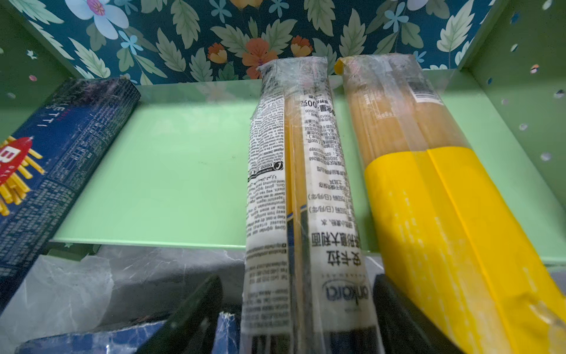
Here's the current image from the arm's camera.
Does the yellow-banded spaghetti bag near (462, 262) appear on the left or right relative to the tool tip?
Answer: right
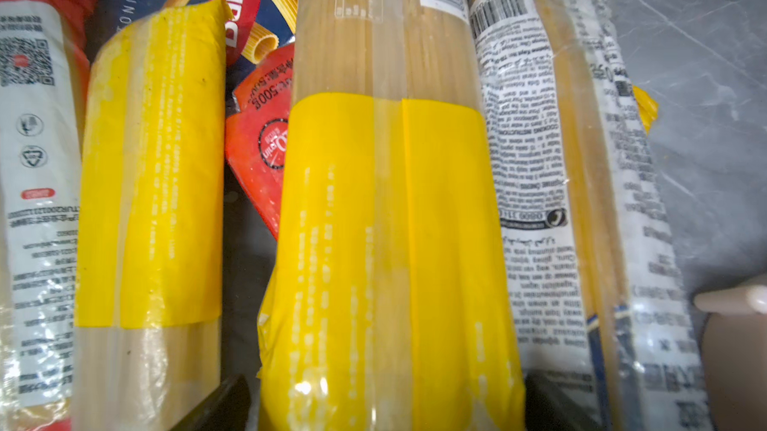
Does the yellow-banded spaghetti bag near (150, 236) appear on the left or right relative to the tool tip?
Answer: left
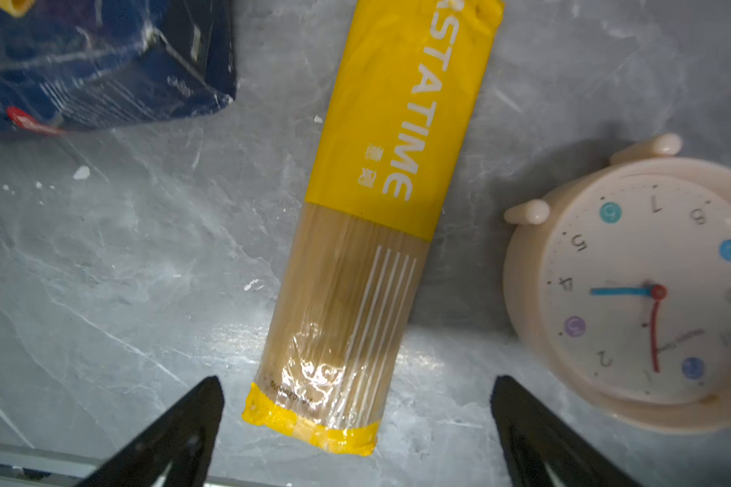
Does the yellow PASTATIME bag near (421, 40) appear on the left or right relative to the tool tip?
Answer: right
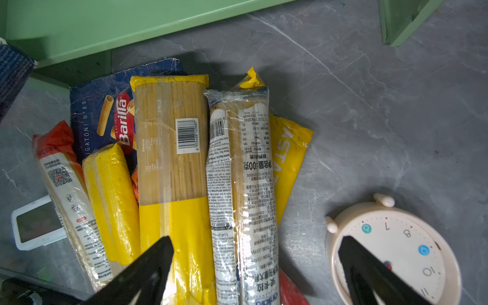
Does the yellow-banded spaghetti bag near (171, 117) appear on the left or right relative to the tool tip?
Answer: left
